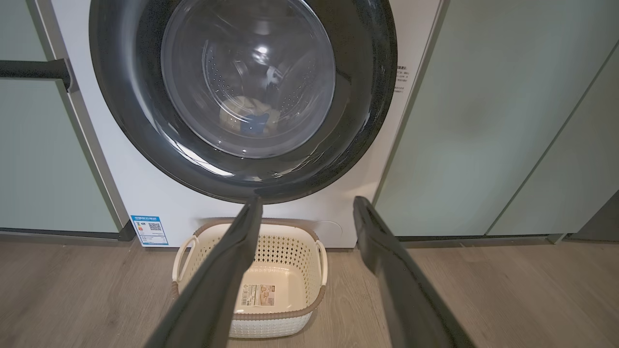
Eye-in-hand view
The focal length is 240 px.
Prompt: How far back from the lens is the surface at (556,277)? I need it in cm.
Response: Roughly 71.3 centimetres

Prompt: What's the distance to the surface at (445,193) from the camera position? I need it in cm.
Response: Roughly 60.3 centimetres

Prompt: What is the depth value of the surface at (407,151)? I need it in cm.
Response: Roughly 51.3 centimetres

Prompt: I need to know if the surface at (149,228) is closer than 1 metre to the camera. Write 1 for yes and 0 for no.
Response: 1

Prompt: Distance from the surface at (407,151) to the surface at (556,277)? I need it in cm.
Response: Roughly 73.1 centimetres

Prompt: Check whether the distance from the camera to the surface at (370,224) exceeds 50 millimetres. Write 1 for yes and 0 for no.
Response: 1

